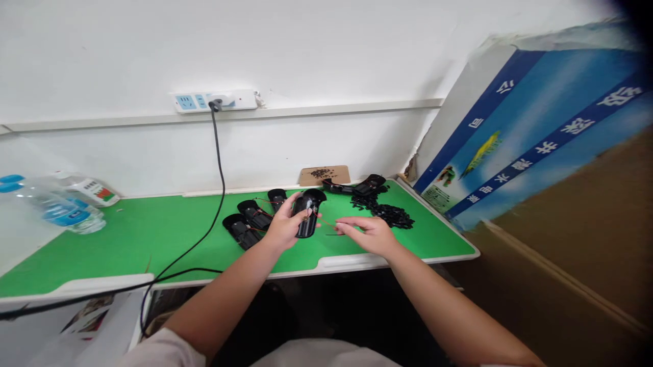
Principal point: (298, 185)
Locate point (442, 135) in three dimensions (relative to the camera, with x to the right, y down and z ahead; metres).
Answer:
(0.379, -0.175, 0.432)

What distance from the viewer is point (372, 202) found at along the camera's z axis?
52.0cm

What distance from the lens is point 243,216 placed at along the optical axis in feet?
1.494

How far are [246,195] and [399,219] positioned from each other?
0.489m

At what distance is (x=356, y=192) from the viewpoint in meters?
0.536

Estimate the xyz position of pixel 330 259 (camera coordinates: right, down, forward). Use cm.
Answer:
(7.2, 21.9, 36.9)

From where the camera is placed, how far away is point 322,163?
57.6cm

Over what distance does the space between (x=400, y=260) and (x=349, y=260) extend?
0.412ft

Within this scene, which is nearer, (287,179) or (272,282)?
(287,179)

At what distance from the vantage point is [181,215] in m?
0.524

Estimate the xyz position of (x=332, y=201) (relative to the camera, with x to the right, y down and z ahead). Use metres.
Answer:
(0.111, 0.068, 0.538)

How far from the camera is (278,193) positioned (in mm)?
537

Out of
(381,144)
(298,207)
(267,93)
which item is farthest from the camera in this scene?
(381,144)

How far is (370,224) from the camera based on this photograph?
0.287m

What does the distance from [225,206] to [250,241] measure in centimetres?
20.7

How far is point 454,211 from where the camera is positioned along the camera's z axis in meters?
0.449

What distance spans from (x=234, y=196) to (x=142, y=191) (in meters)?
0.317

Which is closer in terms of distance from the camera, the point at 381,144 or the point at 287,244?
the point at 287,244

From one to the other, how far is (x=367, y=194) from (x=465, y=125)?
0.308 metres

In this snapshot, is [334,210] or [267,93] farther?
[334,210]

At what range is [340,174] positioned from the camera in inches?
23.65

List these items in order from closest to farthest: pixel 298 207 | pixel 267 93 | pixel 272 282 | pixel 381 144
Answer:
pixel 298 207 → pixel 267 93 → pixel 381 144 → pixel 272 282

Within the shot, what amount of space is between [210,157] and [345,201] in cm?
46.3
